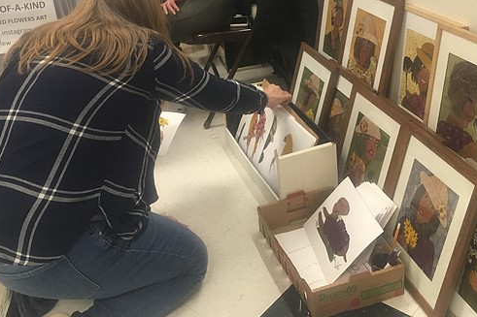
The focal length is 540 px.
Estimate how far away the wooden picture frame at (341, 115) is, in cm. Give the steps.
Endpoints: (339, 66), (339, 154)
Real size ≈ 31.6 cm
Size in pixels = 154 - 66 = 88 px
Distance from the camera = focal length × real size / size in pixels = 540 × 31.6 / 88 = 193.9 cm
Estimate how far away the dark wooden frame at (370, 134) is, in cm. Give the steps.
Endpoints: (378, 95), (355, 185)
Real size ≈ 28.0 cm
Size in pixels = √((378 - 355)² + (185 - 95)²) = 93 px
Distance from the camera = focal length × real size / size in pixels = 540 × 28.0 / 93 = 162.6 cm
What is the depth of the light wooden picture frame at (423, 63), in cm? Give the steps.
Endpoints: (441, 15), (399, 105)
Real size ≈ 30.9 cm
Size in pixels = √((441 - 399)² + (105 - 15)²) = 99 px
Distance from the camera = focal length × real size / size in pixels = 540 × 30.9 / 99 = 168.5 cm
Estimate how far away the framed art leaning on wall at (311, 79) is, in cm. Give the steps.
Endpoints: (302, 43), (319, 124)
Real size ≈ 32.7 cm
Size in pixels = √((319 - 302)² + (124 - 43)²) = 83 px
Distance from the camera = focal length × real size / size in pixels = 540 × 32.7 / 83 = 212.7 cm
